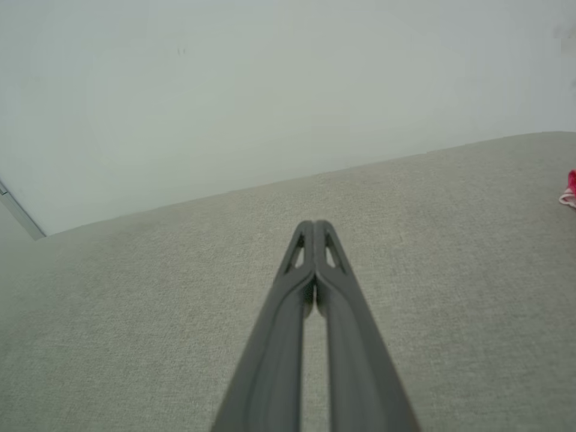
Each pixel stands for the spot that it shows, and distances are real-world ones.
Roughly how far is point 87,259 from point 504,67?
779 millimetres

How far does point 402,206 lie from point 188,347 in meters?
0.26

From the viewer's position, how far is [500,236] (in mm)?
247

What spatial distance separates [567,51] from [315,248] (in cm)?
70.1

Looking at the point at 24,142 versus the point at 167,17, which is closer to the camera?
the point at 167,17

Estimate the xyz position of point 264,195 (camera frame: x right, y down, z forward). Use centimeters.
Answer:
(-3.7, -3.2, 46.4)

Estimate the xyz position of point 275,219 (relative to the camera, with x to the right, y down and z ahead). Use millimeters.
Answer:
(-16, 4, 382)

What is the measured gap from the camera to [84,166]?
76.9cm

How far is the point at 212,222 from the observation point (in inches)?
16.85

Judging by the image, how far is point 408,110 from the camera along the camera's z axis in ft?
1.88

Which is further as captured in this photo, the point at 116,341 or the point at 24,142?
the point at 24,142

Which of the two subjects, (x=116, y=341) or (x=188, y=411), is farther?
(x=116, y=341)

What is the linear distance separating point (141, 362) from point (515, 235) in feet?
1.11

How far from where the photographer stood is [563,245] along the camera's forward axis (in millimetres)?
221

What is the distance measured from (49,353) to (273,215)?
0.27m

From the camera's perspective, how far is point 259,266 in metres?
0.31

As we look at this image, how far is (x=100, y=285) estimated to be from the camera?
37.1 cm

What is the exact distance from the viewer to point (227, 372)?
22.0 centimetres

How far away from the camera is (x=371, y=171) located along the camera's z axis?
440mm

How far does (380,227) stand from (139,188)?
68.0 cm

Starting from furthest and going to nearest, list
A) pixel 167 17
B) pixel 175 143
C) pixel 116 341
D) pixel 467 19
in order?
pixel 175 143 > pixel 167 17 > pixel 467 19 > pixel 116 341

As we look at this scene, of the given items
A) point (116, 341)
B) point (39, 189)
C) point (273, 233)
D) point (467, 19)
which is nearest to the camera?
point (116, 341)

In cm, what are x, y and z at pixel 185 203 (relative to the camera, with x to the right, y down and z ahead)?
(-18.8, -2.3, 55.6)
